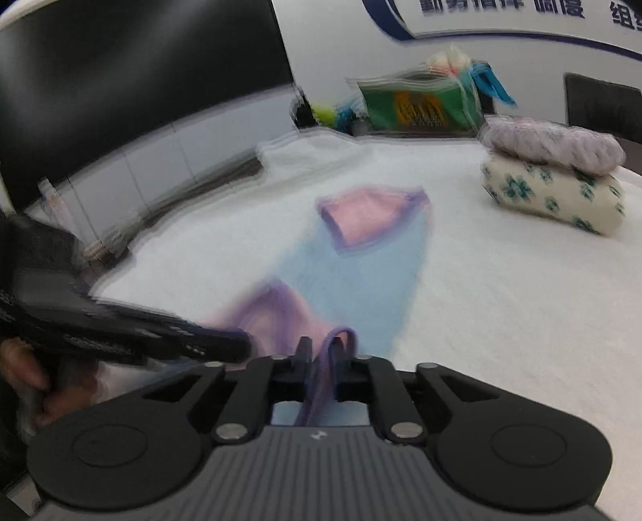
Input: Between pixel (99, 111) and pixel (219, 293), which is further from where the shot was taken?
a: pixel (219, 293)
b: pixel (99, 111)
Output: b
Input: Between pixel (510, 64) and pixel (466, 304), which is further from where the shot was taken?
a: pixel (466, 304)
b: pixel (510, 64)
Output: b
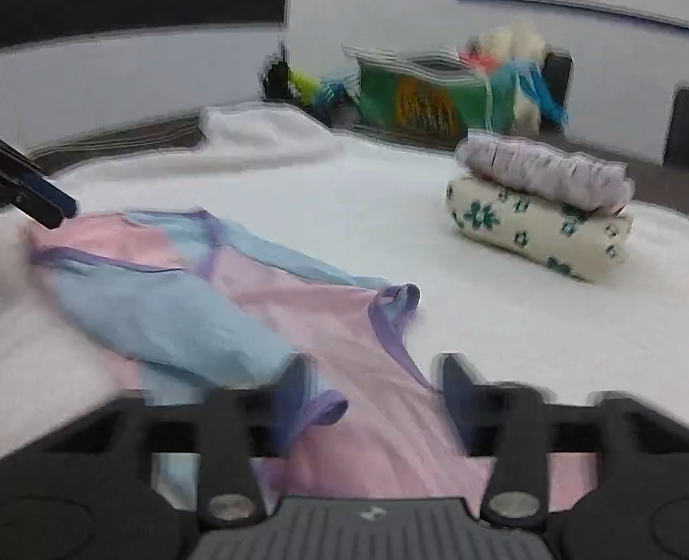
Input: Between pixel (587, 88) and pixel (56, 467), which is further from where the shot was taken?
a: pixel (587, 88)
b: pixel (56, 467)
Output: a
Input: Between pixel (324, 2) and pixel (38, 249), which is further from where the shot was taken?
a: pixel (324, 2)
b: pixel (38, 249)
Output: a
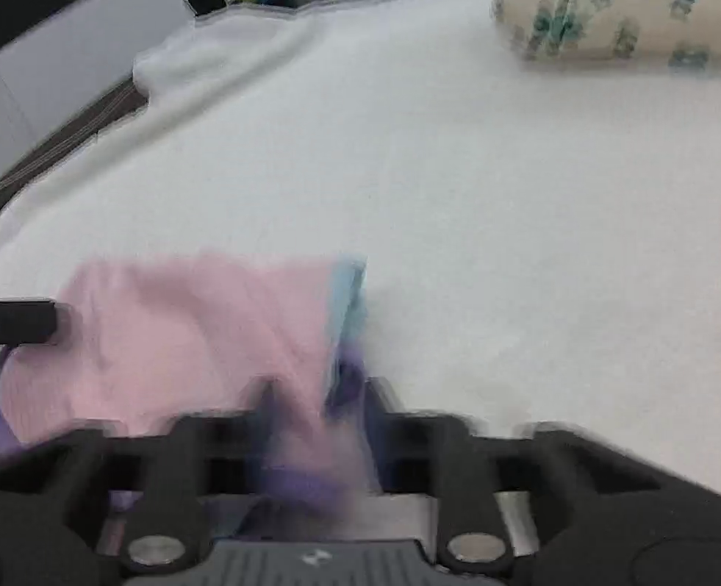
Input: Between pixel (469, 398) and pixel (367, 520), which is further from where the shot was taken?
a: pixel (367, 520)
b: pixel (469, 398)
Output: b
